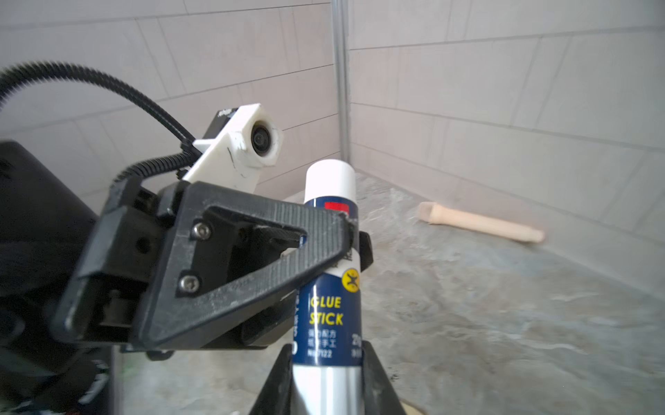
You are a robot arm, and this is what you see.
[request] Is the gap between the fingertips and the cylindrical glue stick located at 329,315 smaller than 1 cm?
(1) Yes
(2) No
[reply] 2
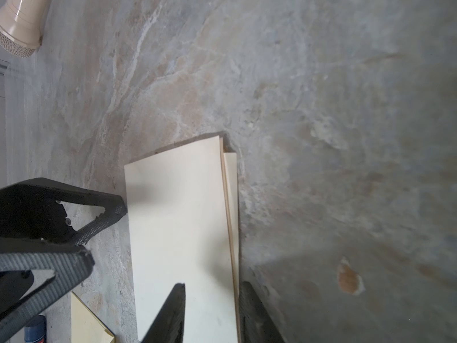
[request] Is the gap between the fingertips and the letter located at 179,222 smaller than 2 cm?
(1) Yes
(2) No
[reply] 2
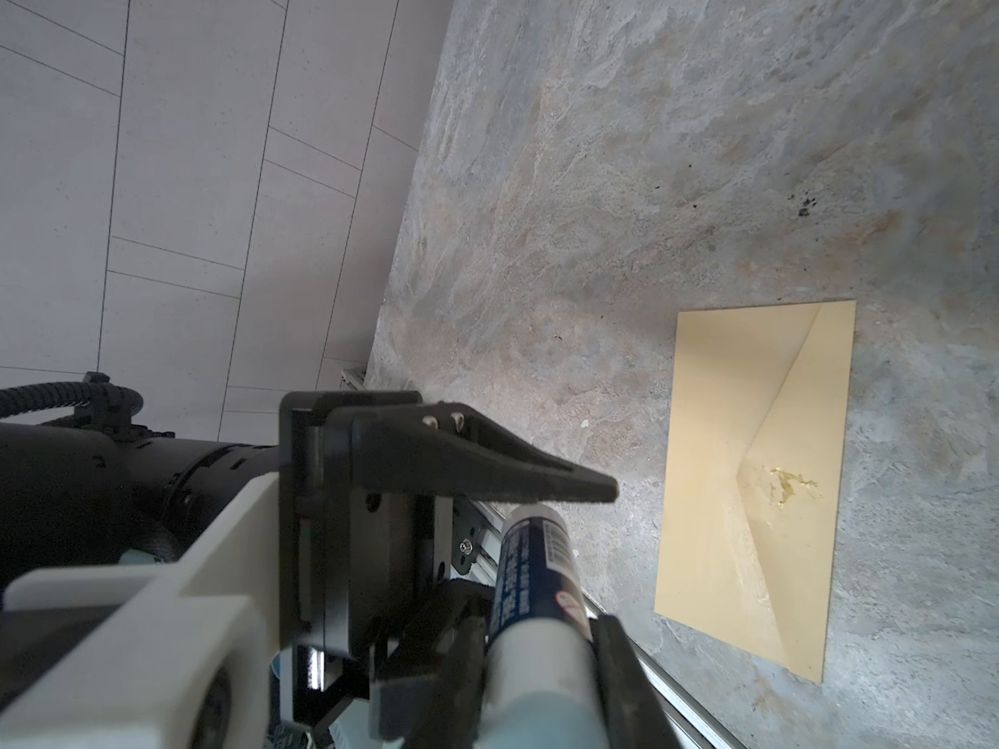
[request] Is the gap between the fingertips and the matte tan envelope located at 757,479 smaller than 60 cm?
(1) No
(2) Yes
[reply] 2
